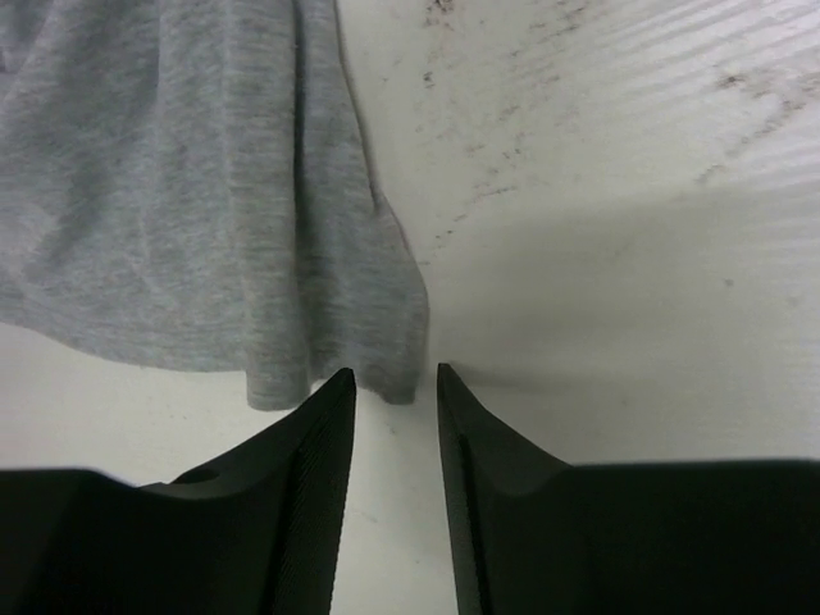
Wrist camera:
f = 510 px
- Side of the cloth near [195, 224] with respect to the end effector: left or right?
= left
